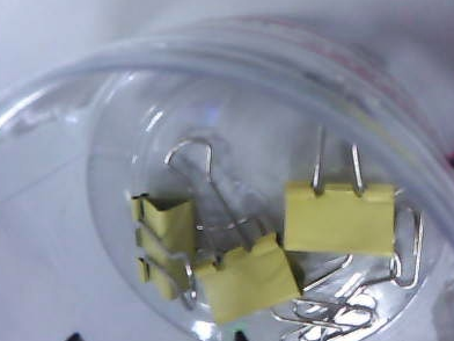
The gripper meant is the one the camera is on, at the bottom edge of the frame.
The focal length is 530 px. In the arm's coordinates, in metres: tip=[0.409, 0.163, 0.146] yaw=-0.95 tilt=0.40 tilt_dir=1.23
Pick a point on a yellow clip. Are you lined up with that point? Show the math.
Yellow clip: pixel (255, 280)
Spot straight below the gripper: (229, 226)
Error right in the picture ≈ 0.009 m
Error up in the picture ≈ -0.011 m
Picture right, in the arm's axes = (cos(yaw), sin(yaw)) = (cos(-0.95), sin(-0.95)) = (0.582, -0.813)
Picture up, in the arm's axes = (-sin(yaw), cos(yaw)) = (0.813, 0.582)
Move = error right × picture right + error up × picture up = 0.009 × (0.582, -0.813) + (-0.011) × (0.813, 0.582) = (-0.004, -0.014) m
Goal = tip + move = (0.409, 0.163) + (-0.004, -0.014) = (0.405, 0.149) m
Distance to move = √((-0.004)² + (-0.014)²) = 0.015 m
Lined up (within 0.02 m)? 0.015 < 0.02, so yes
